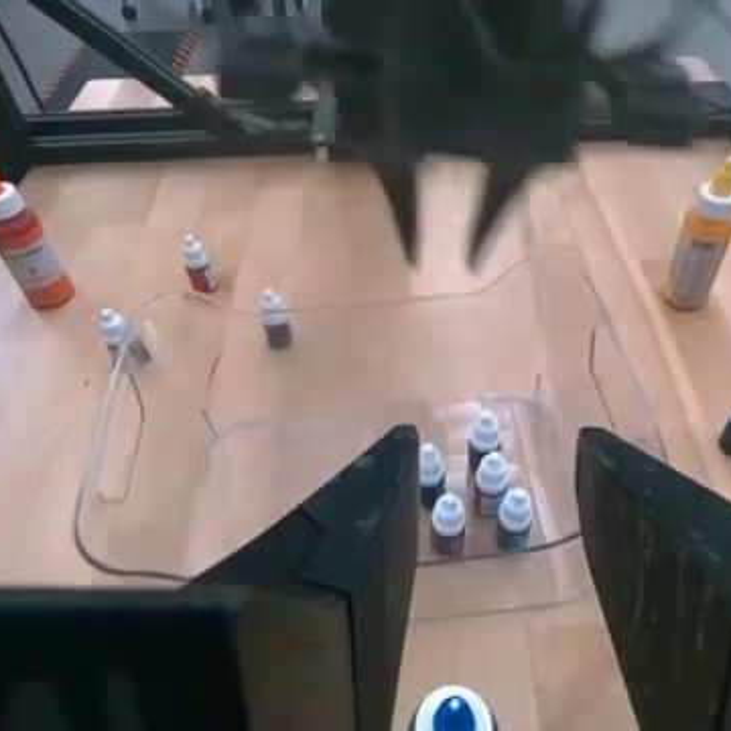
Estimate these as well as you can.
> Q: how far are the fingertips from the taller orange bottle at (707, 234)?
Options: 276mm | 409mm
409mm
